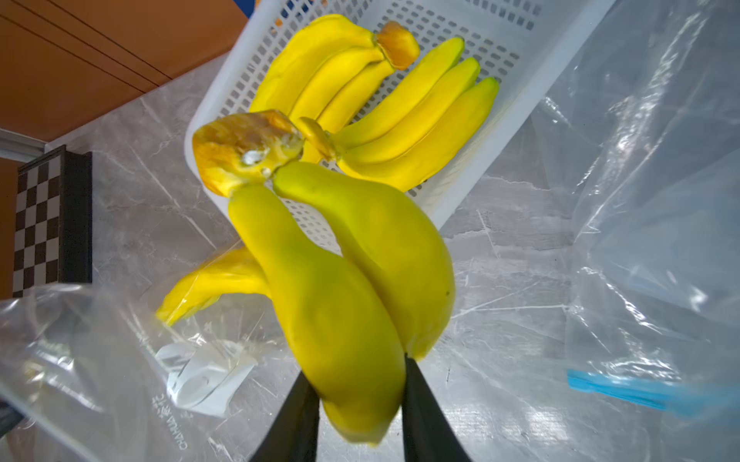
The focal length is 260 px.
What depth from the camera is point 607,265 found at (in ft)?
0.778

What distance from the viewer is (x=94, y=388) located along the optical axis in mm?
441

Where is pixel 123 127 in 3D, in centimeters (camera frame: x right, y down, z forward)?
(-44.8, -17.1, 48.4)

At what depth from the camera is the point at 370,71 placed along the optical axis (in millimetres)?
276

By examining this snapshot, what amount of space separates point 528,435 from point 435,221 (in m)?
0.224

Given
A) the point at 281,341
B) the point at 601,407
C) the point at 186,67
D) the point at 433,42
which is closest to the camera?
the point at 601,407

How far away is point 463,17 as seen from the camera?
0.972 ft

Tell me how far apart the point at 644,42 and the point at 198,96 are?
0.570m

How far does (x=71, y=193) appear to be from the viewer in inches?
18.48

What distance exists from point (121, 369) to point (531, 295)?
0.609m

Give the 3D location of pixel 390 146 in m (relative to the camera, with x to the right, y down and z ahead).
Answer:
(0.028, -0.075, 0.262)

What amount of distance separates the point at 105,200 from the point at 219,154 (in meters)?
0.562

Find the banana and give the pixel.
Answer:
(340, 280)

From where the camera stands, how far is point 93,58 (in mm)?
419

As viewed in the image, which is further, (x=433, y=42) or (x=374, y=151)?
(x=433, y=42)

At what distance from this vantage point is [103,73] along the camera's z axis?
0.448 m

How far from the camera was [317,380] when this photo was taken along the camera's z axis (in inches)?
2.93

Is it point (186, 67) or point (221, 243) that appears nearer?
point (221, 243)
